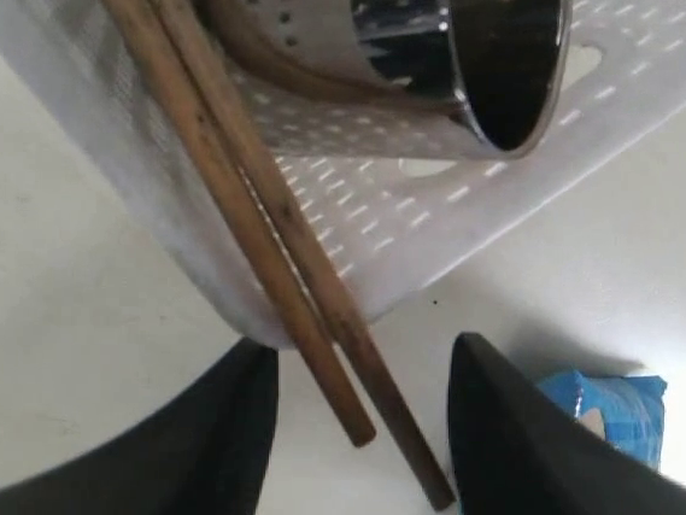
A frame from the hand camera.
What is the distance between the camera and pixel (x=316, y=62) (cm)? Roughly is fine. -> 10 cm
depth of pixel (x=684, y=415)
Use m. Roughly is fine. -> 0.33 m
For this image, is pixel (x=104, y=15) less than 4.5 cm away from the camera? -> No
